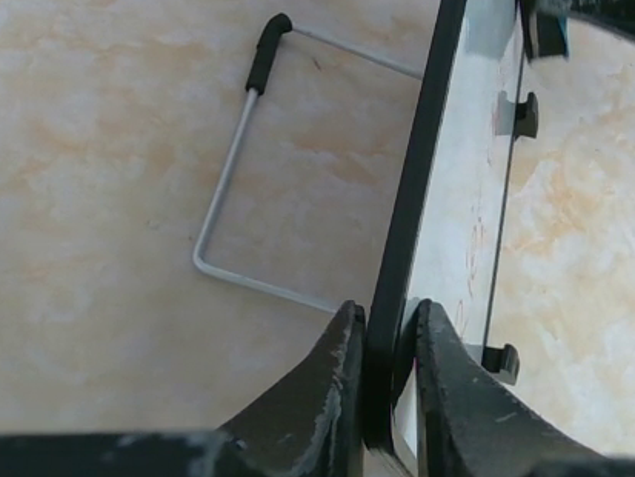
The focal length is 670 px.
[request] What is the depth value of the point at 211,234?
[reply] 0.316m.
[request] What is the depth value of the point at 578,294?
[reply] 0.382m.
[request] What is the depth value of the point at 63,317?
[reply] 0.282m.
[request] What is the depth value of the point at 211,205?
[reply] 0.319m.
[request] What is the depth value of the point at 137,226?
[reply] 0.306m.
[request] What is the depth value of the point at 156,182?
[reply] 0.316m.
